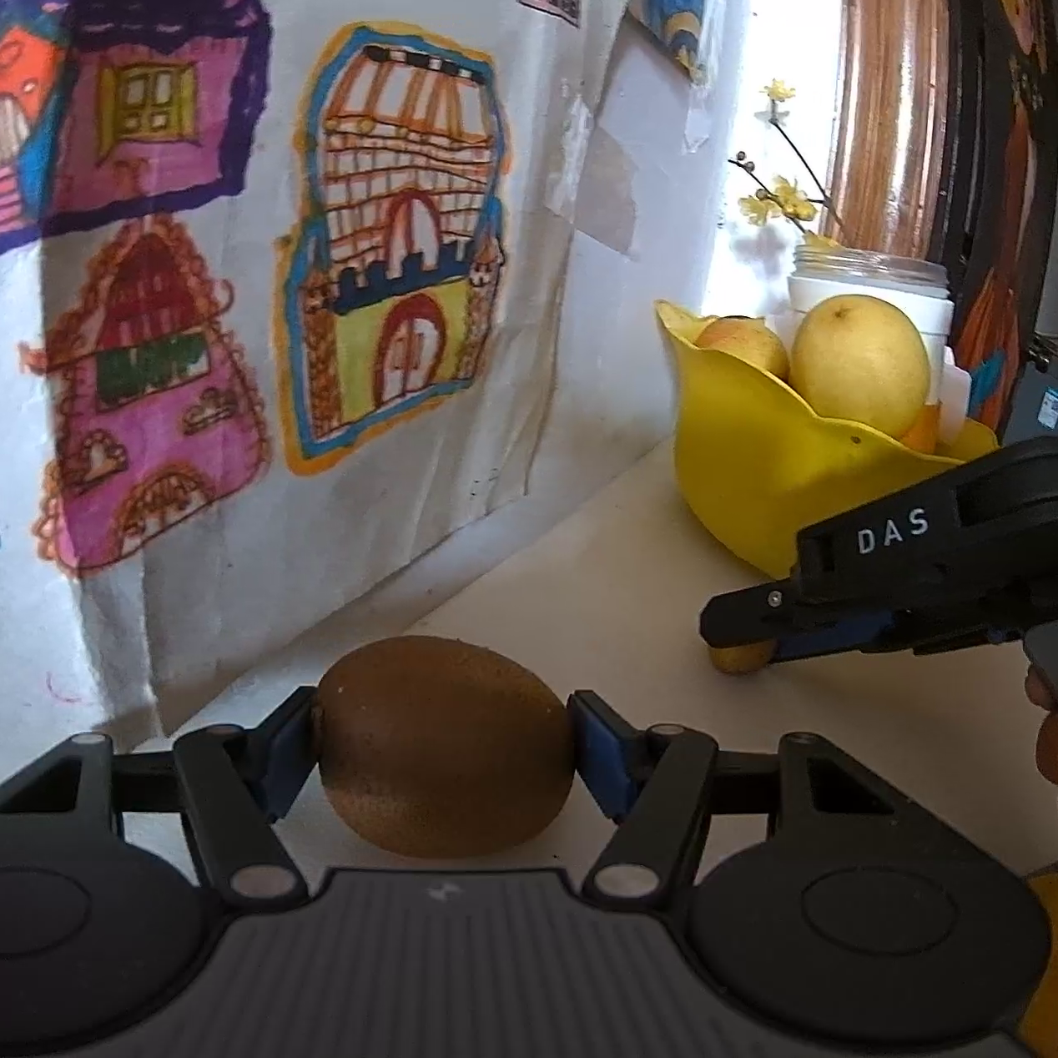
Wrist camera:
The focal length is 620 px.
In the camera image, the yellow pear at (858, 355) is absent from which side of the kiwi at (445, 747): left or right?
left

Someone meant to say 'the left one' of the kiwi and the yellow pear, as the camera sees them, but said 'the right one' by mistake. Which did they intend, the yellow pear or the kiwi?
the kiwi

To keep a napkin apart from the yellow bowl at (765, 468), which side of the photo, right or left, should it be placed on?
left

